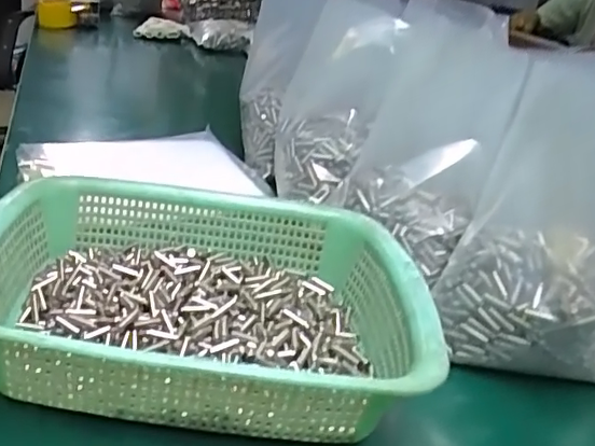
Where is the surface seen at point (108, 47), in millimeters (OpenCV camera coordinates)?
(-427, -396, 1310)

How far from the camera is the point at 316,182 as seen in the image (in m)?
0.632

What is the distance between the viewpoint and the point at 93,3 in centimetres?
136.5

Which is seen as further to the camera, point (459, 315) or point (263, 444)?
point (459, 315)

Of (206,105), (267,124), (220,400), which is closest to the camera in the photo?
(220,400)

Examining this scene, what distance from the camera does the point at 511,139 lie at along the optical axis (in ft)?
1.591

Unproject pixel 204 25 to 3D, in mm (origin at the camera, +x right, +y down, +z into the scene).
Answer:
(-212, -440, 1332)

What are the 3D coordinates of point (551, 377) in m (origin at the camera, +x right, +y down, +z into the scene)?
(0.180, 0.113, 0.483)

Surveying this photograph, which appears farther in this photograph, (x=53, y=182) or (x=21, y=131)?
(x=21, y=131)

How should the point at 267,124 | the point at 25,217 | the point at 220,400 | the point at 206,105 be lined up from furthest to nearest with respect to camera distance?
the point at 206,105, the point at 267,124, the point at 25,217, the point at 220,400

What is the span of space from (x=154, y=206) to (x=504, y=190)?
0.897 feet

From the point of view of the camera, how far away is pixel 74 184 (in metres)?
0.472

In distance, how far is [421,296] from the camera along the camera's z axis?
41.1 cm

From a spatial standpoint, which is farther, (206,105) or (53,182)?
(206,105)

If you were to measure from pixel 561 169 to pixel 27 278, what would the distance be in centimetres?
40.5

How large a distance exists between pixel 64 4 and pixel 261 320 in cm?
117.1

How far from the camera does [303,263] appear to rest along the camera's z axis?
52.1 cm

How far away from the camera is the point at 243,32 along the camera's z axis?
130.6 centimetres

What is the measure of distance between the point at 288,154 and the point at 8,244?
1.076 feet

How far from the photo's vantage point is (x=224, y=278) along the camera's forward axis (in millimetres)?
473

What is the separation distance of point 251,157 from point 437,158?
0.280m

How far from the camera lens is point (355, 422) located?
14.29 inches

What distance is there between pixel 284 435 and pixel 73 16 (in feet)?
4.107
